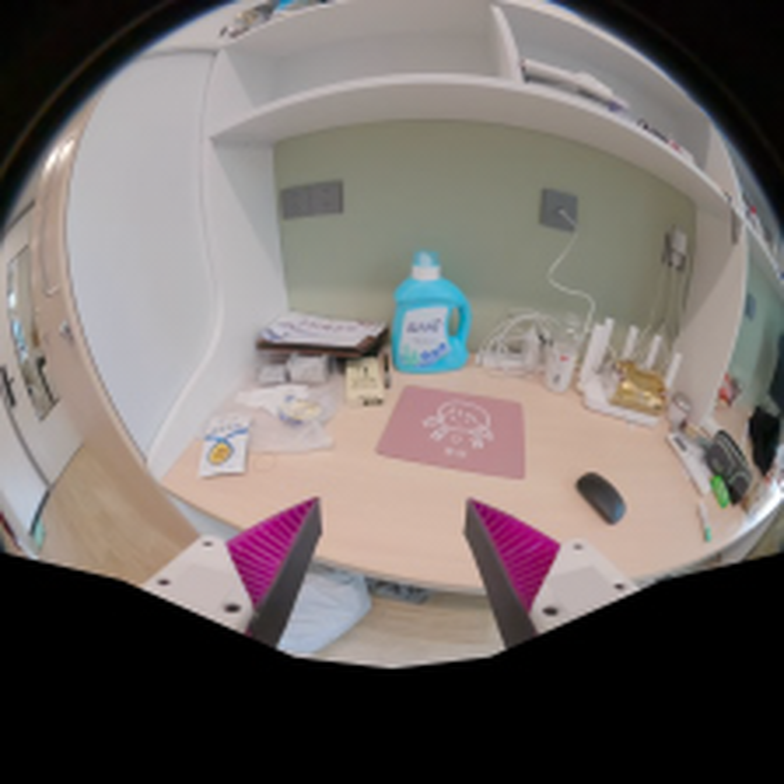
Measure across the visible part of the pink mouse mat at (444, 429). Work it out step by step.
True span: about 25.4 cm
Opposite edges: (390, 421), (521, 441)
Span in pixels = sqrt((521 - 390)^2 + (441 - 421)^2) = 133 px
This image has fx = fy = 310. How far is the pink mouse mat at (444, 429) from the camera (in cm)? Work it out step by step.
Distance from the camera = focal length * true span / span in pixels = 310 * 25.4 / 133 = 59.2 cm
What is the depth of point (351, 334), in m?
0.734
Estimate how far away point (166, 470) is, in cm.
46.2
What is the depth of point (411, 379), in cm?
70.1
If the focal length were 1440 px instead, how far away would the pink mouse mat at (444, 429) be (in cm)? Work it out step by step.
Distance from the camera = focal length * true span / span in pixels = 1440 * 25.4 / 133 = 275.0 cm
